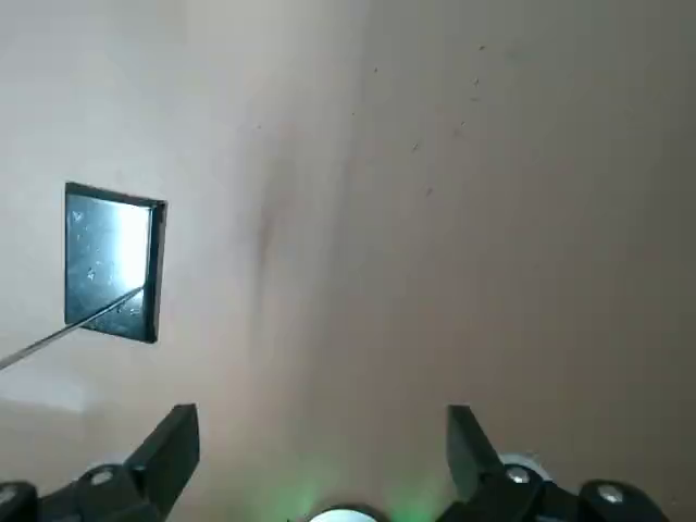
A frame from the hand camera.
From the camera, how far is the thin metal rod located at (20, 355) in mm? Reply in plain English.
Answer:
The range from the camera to the thin metal rod located at (20, 355) is 448 millimeters.
